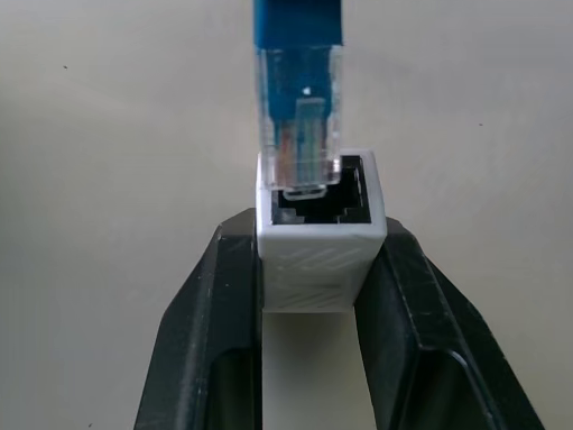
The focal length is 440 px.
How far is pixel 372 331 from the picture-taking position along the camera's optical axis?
0.078 meters

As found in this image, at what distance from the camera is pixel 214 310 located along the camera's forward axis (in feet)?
0.213

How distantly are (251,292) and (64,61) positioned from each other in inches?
4.12

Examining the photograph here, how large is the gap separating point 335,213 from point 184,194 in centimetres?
5.1

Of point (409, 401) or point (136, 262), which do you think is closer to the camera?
point (409, 401)

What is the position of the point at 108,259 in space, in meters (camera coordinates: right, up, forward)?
(-0.043, -0.011, 0.105)

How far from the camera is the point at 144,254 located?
0.107 metres

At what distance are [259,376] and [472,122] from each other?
0.305 ft

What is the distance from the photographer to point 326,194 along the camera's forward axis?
7.7 cm

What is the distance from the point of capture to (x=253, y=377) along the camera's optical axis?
0.206ft

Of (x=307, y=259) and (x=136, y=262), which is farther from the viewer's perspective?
(x=136, y=262)

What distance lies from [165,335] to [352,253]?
0.108 ft

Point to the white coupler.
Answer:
[315, 247]

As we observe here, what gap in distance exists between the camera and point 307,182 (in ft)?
0.230

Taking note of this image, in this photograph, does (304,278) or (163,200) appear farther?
(163,200)

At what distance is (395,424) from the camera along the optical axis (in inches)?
2.75

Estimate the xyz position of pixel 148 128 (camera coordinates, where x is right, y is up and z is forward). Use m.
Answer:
(-0.038, 0.024, 0.121)

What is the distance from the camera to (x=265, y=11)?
0.198 ft
